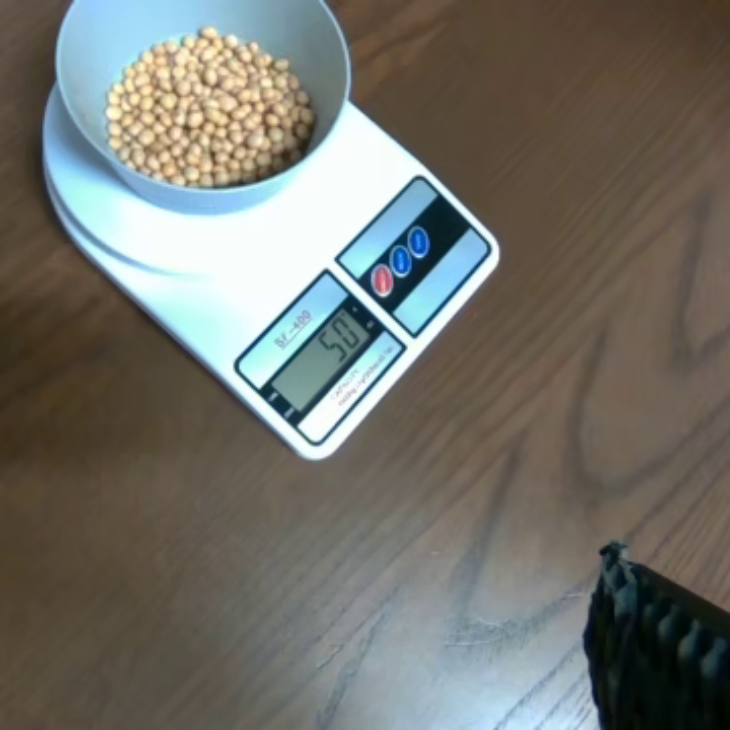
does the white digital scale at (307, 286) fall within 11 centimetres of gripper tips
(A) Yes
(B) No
B
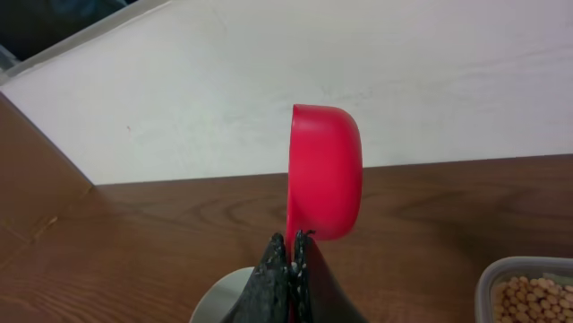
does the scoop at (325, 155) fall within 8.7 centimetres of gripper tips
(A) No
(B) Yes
B
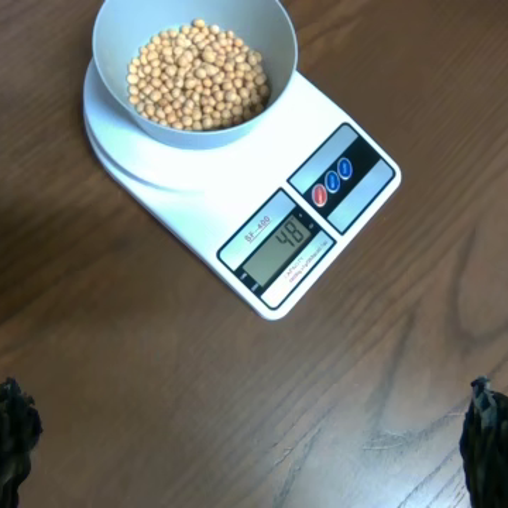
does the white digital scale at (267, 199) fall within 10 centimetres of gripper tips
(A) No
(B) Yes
A
